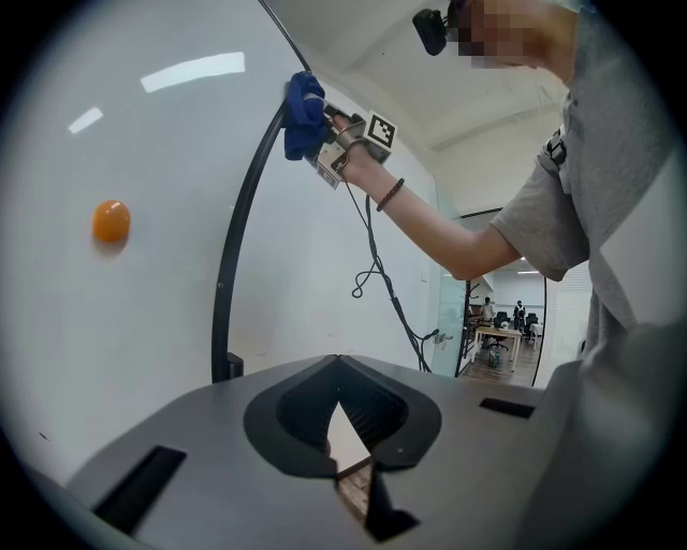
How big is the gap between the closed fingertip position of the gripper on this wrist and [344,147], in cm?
30.4

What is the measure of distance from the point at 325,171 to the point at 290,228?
36.0 cm

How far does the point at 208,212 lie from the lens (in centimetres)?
40.5

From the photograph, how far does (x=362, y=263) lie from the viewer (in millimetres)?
782

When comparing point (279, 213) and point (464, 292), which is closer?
point (279, 213)

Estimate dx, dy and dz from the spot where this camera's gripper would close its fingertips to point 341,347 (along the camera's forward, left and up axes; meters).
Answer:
(0.573, 0.015, -0.269)

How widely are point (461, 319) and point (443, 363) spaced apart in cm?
66.6

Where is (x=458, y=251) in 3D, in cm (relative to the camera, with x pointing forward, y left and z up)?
(27.2, -22.2, 4.5)

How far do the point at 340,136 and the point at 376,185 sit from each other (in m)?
0.11

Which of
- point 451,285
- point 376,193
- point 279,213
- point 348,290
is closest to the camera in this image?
point 376,193

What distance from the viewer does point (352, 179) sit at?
0.900 ft

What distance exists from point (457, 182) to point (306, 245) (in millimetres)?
2444

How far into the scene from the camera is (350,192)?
761mm

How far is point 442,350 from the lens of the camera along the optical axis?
136.2cm

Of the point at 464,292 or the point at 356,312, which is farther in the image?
the point at 464,292

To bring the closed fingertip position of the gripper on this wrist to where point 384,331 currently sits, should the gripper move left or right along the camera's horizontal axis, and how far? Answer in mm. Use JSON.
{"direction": "right", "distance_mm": 223}

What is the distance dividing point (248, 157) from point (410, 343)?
133.2cm

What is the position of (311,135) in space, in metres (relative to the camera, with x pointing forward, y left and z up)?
(0.232, 0.056, 0.247)

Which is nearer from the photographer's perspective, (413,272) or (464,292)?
(413,272)

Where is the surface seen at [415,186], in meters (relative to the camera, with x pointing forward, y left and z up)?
(1.192, -0.608, 0.745)

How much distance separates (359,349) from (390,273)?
0.45 meters

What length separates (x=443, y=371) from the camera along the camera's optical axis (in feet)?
4.56

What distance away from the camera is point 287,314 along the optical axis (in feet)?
1.81

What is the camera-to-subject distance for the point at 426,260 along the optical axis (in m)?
1.20

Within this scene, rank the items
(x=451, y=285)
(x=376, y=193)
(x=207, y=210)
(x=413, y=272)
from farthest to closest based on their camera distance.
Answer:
(x=451, y=285)
(x=413, y=272)
(x=207, y=210)
(x=376, y=193)

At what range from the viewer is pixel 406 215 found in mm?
280

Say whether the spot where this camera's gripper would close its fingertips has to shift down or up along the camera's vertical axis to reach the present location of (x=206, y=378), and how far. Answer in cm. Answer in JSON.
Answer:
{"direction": "down", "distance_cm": 26.5}
